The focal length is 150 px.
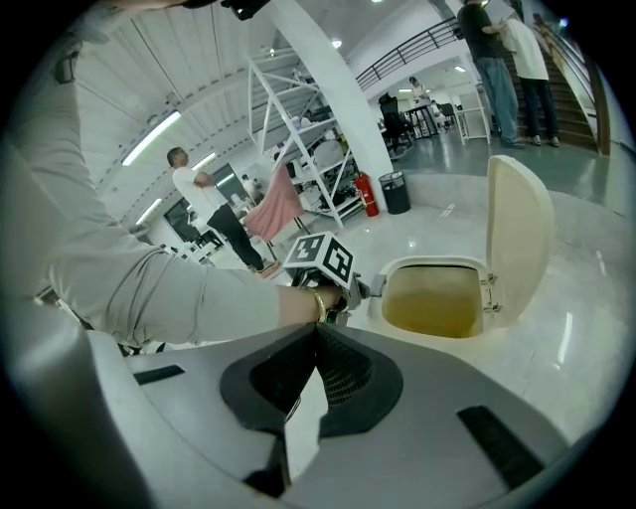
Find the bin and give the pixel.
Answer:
[432, 299]

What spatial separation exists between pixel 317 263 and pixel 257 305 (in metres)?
0.084

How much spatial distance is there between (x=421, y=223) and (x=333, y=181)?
5.223ft

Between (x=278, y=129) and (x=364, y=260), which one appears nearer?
(x=364, y=260)

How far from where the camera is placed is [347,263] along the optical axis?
211 millimetres

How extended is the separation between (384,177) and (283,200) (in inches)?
38.80

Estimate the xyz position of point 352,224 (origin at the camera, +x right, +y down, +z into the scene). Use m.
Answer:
(0.351, -0.304, 1.502)

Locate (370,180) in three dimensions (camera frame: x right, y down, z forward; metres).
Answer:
(0.493, -0.694, 1.296)

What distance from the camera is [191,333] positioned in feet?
0.390

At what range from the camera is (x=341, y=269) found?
0.200m

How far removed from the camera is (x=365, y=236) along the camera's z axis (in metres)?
1.229

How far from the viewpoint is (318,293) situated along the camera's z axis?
0.674 feet

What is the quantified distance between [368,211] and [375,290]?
1248 millimetres

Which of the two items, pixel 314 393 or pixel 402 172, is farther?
pixel 402 172

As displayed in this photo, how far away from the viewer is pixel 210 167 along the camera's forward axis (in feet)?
12.242

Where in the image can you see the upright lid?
(517, 239)

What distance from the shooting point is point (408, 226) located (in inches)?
41.00

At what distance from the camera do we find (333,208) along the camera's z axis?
1.432m

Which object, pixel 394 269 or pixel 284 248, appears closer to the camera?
pixel 394 269
